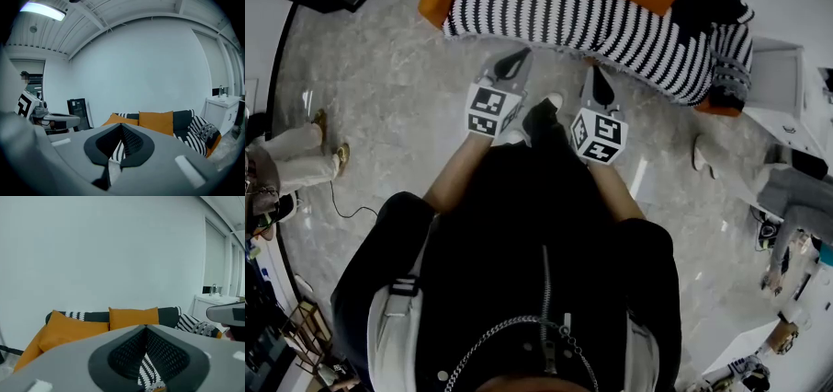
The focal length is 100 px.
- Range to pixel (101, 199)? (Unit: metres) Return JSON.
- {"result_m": 0.797}
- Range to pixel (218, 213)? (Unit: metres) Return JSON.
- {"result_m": 1.109}
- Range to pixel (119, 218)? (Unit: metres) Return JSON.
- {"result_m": 0.889}
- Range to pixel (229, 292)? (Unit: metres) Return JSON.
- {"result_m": 2.346}
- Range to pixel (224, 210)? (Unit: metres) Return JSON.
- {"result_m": 1.037}
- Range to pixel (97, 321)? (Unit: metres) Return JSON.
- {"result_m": 0.952}
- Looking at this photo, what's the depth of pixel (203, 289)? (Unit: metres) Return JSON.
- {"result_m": 1.715}
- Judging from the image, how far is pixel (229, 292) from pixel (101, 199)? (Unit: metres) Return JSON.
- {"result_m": 4.568}
